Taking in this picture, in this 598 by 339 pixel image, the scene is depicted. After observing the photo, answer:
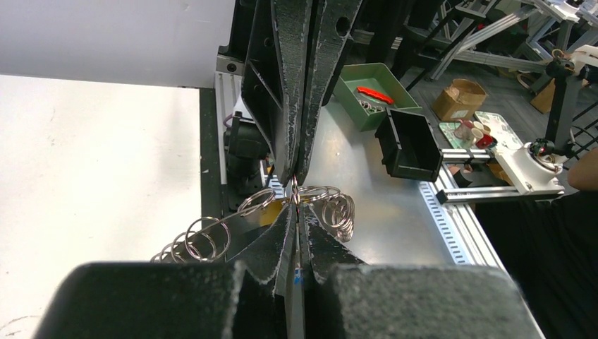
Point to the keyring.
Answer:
(212, 235)

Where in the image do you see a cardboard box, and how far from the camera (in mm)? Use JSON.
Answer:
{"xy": [459, 99], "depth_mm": 2258}

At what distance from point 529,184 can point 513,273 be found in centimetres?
26.2

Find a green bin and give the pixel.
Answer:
[353,80]

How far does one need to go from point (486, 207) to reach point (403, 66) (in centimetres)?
127.8

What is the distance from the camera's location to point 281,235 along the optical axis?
10.0 cm

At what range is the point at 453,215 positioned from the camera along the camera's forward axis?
717mm

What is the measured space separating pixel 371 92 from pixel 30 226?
2.703ft

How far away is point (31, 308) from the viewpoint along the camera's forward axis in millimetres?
406

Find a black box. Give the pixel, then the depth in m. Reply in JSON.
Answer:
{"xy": [409, 145], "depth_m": 0.792}

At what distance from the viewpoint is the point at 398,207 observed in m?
0.684

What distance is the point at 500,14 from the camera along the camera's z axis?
272.0 cm

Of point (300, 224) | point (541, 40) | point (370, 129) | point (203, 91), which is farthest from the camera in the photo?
point (541, 40)

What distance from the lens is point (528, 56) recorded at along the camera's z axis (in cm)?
313.5

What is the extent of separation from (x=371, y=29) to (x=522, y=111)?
1.736 meters

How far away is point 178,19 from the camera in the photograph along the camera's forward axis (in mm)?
658

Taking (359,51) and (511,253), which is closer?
(511,253)

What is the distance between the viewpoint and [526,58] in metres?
3.155

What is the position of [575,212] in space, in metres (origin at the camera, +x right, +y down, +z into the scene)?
(0.731, 0.106, 0.812)

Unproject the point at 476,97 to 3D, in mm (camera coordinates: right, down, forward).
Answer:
(1312, -564, 2294)

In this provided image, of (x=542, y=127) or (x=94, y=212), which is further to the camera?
(x=542, y=127)
